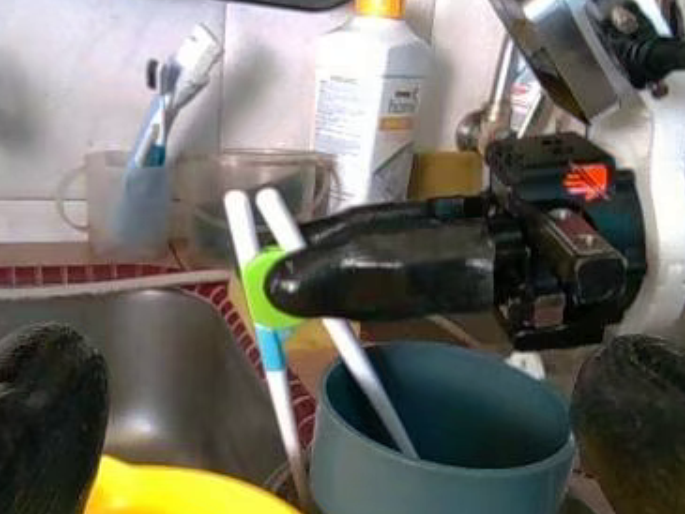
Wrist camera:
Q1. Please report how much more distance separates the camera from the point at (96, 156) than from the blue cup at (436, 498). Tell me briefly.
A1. By about 388 mm.

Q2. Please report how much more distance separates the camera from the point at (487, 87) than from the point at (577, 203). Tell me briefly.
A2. Looks like 536 mm.

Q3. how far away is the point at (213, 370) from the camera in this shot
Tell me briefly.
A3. Approximately 546 mm.

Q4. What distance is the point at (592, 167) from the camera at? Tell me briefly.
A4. Roughly 216 mm.

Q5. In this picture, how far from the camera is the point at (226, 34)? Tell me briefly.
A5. Roughly 638 mm from the viewpoint.

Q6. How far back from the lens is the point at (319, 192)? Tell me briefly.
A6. Depth: 618 mm.

